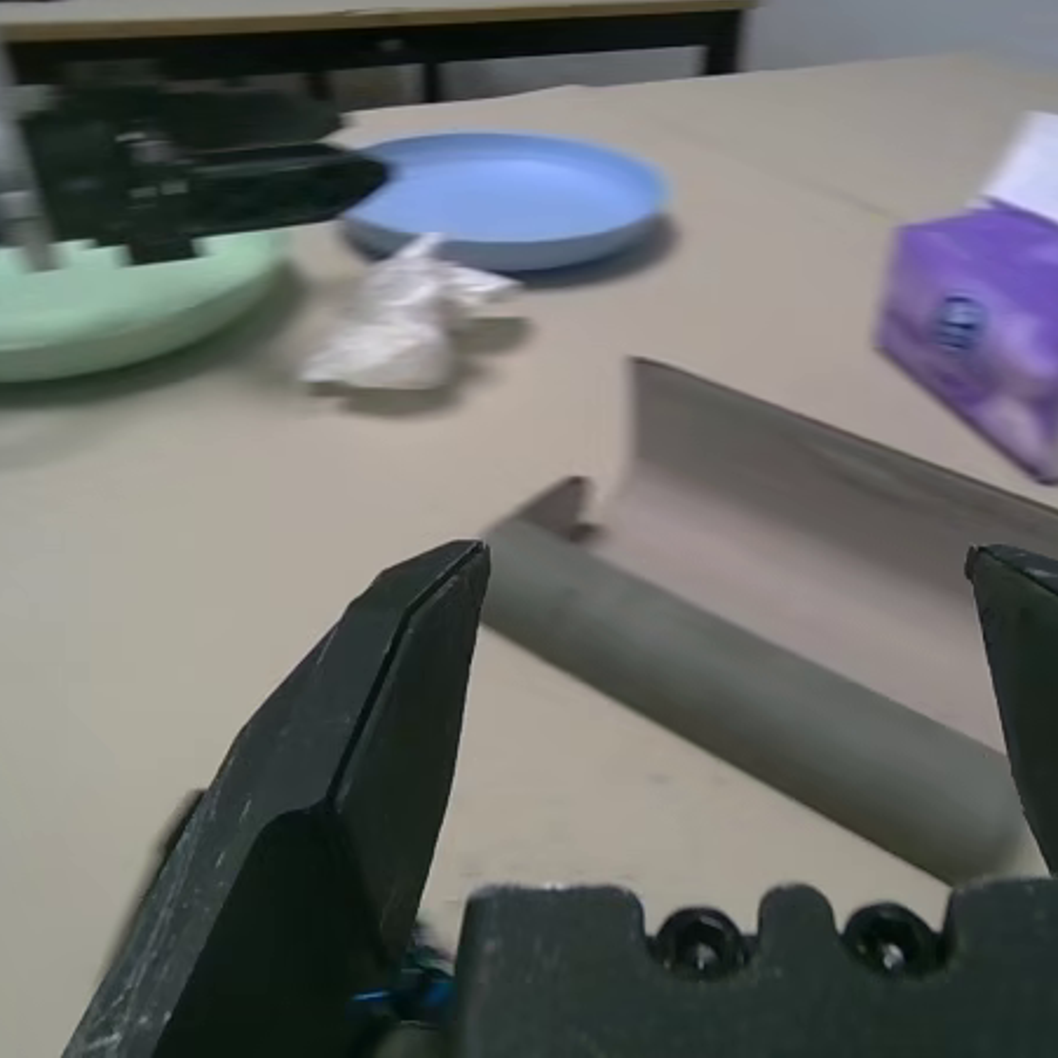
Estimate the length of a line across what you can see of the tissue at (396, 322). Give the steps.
Actual span: about 4.5 cm
Endpoints: (358, 295), (454, 362)
Apparent span = sqrt((454 - 358)^2 + (362 - 295)^2) = 117 px
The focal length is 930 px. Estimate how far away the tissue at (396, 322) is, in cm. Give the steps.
Distance from the camera = focal length * actual span / apparent span = 930 * 4.5 / 117 = 35.8 cm
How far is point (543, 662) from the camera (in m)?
0.253
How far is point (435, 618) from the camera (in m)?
0.103
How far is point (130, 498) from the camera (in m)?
0.295
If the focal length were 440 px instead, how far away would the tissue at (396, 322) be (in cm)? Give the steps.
Distance from the camera = focal length * actual span / apparent span = 440 * 4.5 / 117 = 16.9 cm
